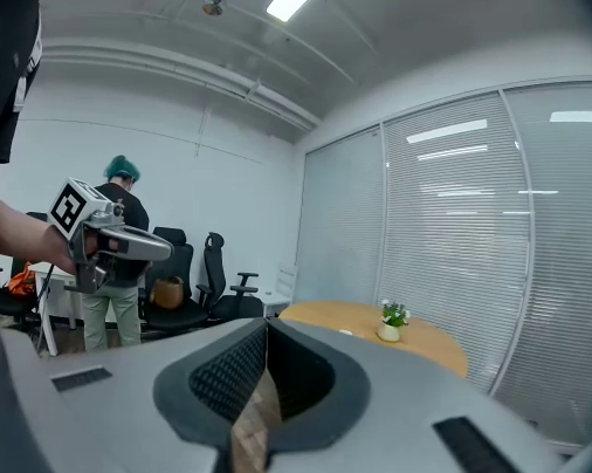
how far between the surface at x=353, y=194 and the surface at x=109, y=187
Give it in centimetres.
197.1 cm
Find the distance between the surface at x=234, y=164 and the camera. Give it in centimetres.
198.3 cm
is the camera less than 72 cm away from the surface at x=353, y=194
No
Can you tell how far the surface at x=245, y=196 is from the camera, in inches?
82.0 in
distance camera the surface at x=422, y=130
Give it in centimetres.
118.8 cm
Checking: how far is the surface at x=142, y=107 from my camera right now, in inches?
48.3 in
